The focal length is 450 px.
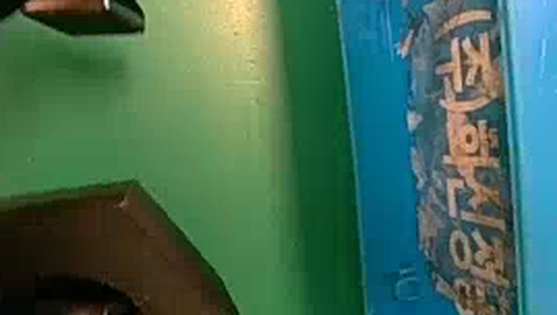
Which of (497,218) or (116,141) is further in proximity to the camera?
(116,141)

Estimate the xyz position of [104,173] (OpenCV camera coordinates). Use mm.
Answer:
(-63, 6, 174)

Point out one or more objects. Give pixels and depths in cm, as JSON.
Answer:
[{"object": "nut", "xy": [187, 289], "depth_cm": 12.8}]

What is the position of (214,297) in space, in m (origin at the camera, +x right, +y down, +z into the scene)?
(-0.018, 0.040, 0.131)

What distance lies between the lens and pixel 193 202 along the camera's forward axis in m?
0.182

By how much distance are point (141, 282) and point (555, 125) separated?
114 millimetres

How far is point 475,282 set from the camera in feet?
0.479

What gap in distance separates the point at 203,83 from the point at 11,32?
0.065 meters

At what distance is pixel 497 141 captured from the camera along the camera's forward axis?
12.7cm

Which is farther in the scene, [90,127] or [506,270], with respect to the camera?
[90,127]

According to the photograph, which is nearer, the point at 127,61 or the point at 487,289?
the point at 487,289

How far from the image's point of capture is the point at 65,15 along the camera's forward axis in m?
0.136

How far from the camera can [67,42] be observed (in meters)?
0.171

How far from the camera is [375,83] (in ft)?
0.600

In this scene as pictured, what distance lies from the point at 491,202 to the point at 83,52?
151 millimetres

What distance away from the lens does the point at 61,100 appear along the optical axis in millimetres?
171

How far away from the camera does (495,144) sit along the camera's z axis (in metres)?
0.128

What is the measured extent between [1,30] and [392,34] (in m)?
0.142
